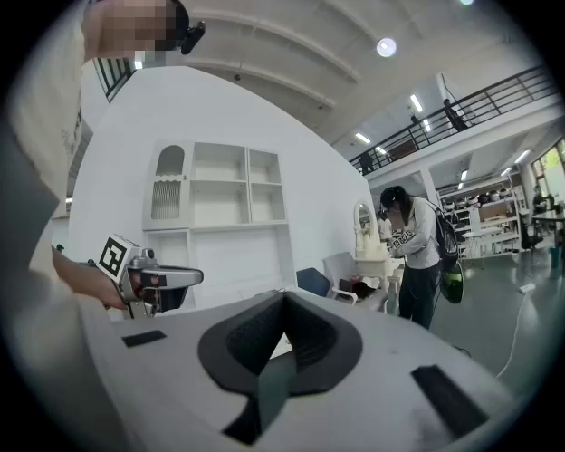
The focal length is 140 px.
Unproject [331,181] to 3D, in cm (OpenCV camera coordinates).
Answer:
(70.0, -62.9, 180.8)

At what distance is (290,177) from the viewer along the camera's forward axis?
1.473 metres

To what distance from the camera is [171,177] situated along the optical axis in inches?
28.60

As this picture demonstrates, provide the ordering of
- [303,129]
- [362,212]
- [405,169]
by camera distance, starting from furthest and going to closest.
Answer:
[405,169], [362,212], [303,129]

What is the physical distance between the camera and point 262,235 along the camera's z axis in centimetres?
123.4

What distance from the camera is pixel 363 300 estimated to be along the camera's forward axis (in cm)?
115.8

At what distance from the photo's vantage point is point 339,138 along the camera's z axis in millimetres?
4474

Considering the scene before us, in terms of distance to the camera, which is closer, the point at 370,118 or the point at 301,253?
the point at 301,253

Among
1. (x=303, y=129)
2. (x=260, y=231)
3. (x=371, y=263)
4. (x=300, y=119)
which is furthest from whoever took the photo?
(x=300, y=119)

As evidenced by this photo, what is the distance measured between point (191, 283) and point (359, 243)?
2095 mm

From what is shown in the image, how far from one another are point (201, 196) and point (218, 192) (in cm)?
15.1

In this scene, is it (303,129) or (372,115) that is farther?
(372,115)

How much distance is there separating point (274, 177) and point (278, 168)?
9.8 centimetres

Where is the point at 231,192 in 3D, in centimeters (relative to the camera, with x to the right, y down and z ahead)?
(-44.9, -29.2, 113.1)

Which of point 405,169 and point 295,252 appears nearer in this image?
point 295,252

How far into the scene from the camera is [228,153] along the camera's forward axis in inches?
41.69

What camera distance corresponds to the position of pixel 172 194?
729 millimetres

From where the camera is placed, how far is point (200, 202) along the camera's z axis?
3.370ft

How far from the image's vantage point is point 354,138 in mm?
4343

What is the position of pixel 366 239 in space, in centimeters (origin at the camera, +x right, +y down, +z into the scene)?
(123.1, 20.6, 181.1)

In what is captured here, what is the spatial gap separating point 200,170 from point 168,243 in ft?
2.189

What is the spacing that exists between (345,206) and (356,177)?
768mm

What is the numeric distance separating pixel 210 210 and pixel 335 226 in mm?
1442
